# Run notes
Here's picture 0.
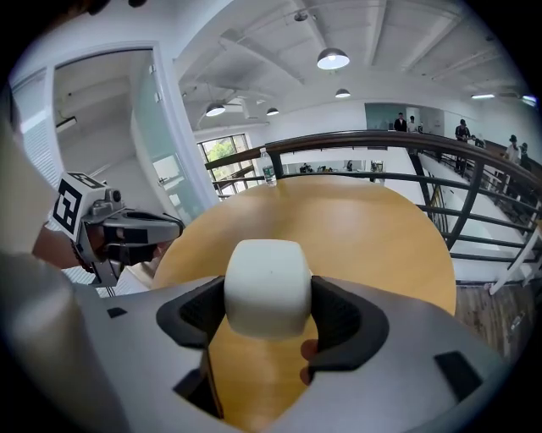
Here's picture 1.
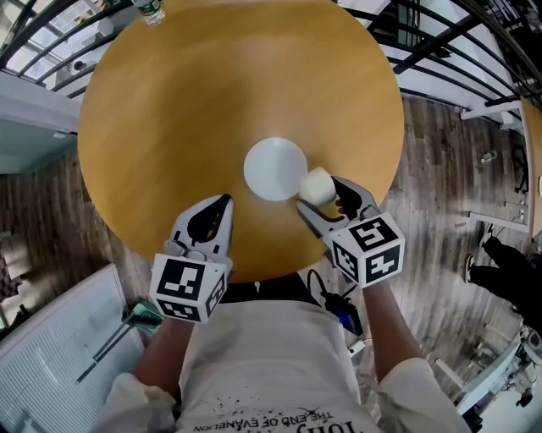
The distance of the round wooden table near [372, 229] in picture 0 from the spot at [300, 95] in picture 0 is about 668.5 cm.
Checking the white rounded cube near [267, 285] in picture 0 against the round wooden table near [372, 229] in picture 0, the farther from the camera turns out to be the round wooden table.
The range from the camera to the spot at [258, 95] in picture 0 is 356.8 cm.
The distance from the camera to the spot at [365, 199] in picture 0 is 42.2 cm.
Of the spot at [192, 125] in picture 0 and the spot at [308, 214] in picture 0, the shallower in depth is the spot at [308, 214] in picture 0.
